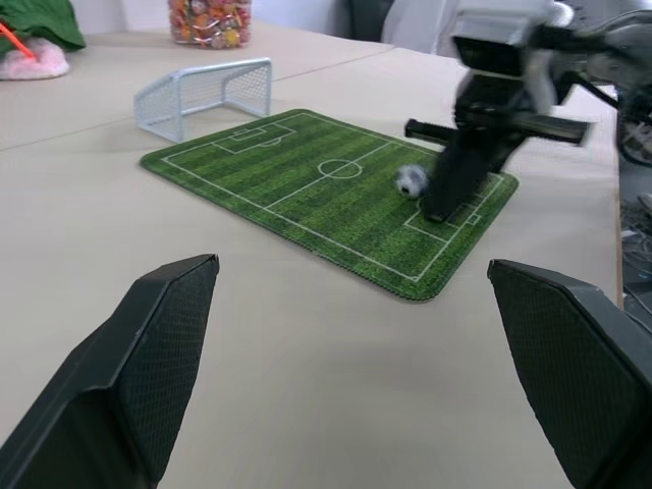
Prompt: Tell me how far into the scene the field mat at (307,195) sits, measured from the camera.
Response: 27.0 cm

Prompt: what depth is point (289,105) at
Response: 43.3 cm

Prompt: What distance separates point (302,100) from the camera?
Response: 45.1 cm

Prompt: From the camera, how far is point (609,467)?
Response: 6.1 cm

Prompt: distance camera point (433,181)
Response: 26.2 cm

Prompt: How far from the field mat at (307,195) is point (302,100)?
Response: 22.3 cm

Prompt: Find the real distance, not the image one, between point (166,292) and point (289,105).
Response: 39.6 cm

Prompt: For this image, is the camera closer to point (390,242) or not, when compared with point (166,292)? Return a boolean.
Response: False

